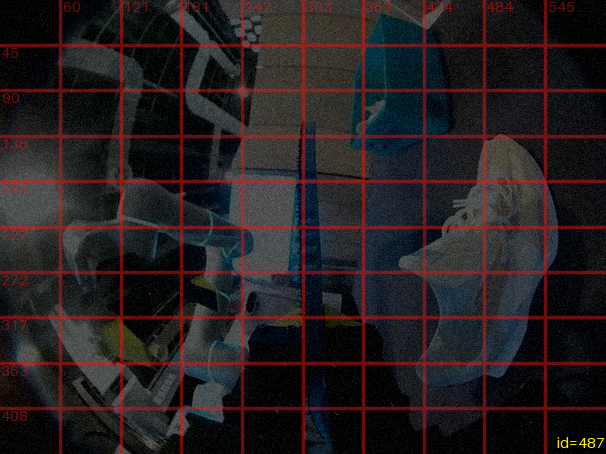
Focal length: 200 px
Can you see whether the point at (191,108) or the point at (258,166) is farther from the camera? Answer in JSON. {"result": "point at (191,108)"}
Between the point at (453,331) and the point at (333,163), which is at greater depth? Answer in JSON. {"result": "point at (333,163)"}
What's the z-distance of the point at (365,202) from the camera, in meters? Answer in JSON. {"result_m": 2.01}
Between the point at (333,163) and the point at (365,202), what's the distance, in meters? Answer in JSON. {"result_m": 0.52}
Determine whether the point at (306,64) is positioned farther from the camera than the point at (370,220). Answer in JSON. {"result": true}
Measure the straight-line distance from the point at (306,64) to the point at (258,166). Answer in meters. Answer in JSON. {"result_m": 1.43}
